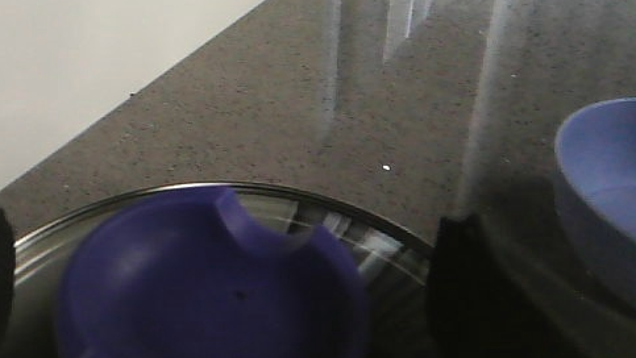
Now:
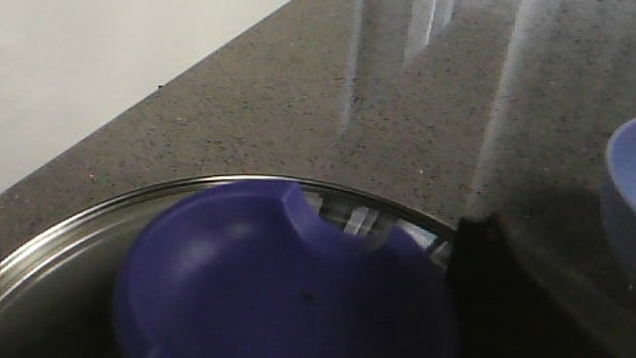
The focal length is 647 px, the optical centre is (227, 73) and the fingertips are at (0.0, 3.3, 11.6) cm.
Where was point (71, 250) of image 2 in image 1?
[37, 262]
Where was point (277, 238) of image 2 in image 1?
[212, 241]
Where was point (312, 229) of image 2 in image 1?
[246, 231]
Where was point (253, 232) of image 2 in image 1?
[189, 236]
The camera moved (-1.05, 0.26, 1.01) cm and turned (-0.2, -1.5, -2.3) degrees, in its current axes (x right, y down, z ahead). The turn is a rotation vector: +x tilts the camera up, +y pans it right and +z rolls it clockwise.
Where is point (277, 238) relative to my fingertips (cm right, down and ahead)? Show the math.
In image 1: (212, 241)
Lens distortion: small
With the camera's turn undone = (212, 241) rotated by (0.2, 1.5, 2.3) degrees = (222, 238)
Shift in x = 222 - 277 = -55 px
Pixels from centre = 222 - 227 = -5 px
Depth = (focal length × move right - pixels from centre × move ahead) / shift = (647 × (-1.05) - (-5) × 1.01) / (-55) = (-679.35 - (-5.05)) / (-55) = -674.3 / (-55) = 12.3 cm
Right of the camera = (x - centre x) × depth / focal length = (277 - 227) × 12.3 / 647 = 1.0 cm
Down from the camera = (y - centre y) × depth / focal length = (238 - 73) × 12.3 / 647 = 3.1 cm
From the fingertips = (right, down, depth) - fingertips = (1.0, 3.1, 12.3) - (0.0, 3.3, 11.6) = (1.0, -0.2, 0.7) cm
Between the fingers? maybe
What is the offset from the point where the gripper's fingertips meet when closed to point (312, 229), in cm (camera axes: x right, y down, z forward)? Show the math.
In image 1: (246, 231)
Lens distortion: small
With the camera's turn undone = (246, 231) rotated by (0.2, 1.5, 2.3) degrees = (257, 230)
Shift in x = 257 - 312 = -55 px
Pixels from centre = 257 - 227 = 30 px
Depth = (focal length × move right - pixels from centre × move ahead) / shift = (647 × (-1.05) - 30 × 1.01) / (-55) = (-679.35 - 30.3) / (-55) = -709.65 / (-55) = 12.9 cm
Right of the camera = (x - centre x) × depth / focal length = (312 - 227) × 12.9 / 647 = 1.7 cm
Down from the camera = (y - centre y) × depth / focal length = (229 - 73) × 12.9 / 647 = 3.1 cm
From the fingertips = (right, down, depth) - fingertips = (1.7, 3.1, 12.9) - (0.0, 3.3, 11.6) = (1.7, -0.2, 1.3) cm
Between the fingers? maybe
